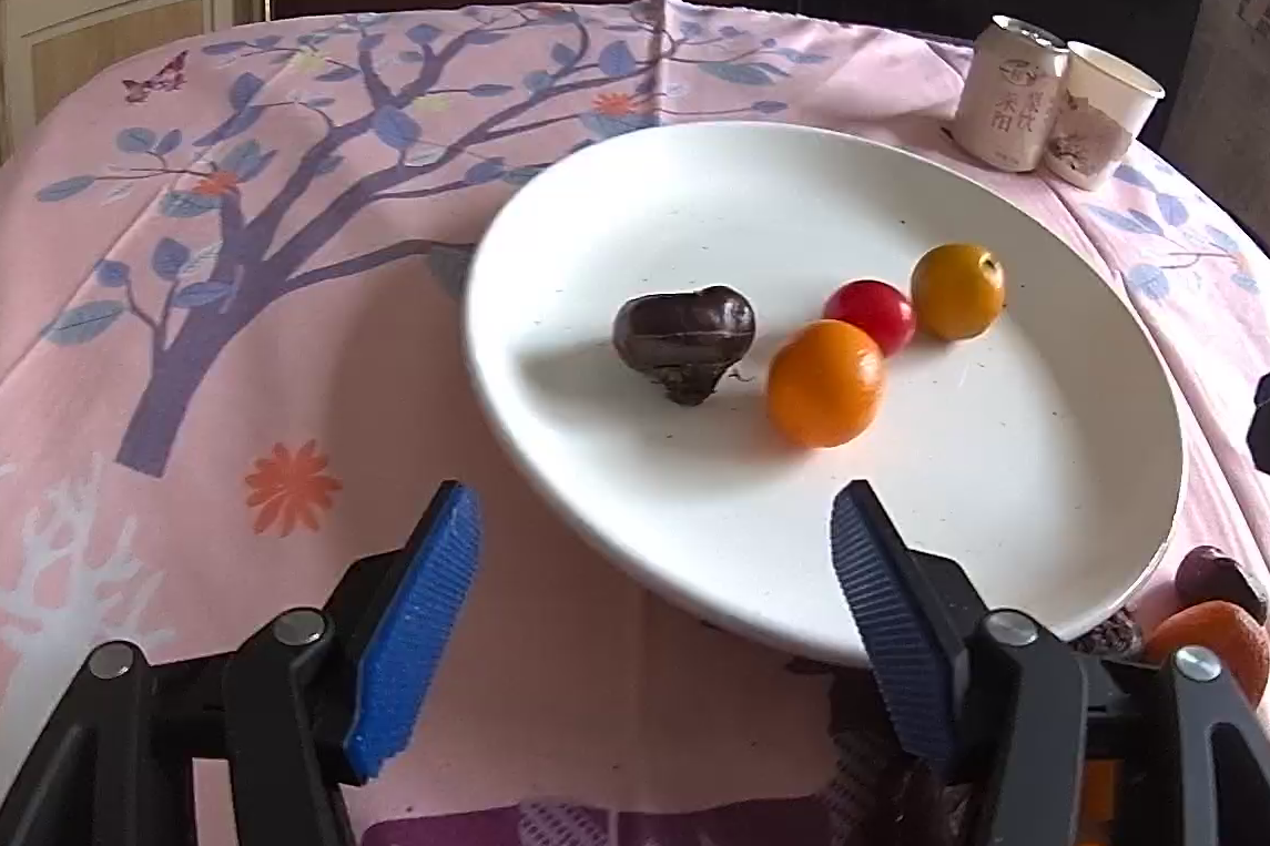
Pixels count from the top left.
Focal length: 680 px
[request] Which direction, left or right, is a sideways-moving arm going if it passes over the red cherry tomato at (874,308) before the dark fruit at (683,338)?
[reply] Left
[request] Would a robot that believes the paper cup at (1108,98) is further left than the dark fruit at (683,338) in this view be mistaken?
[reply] Yes
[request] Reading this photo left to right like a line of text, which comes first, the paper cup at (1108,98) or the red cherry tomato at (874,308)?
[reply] The red cherry tomato
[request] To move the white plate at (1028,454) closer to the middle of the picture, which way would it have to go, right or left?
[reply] Left
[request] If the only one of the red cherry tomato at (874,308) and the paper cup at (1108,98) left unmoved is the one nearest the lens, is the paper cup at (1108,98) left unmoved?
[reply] No
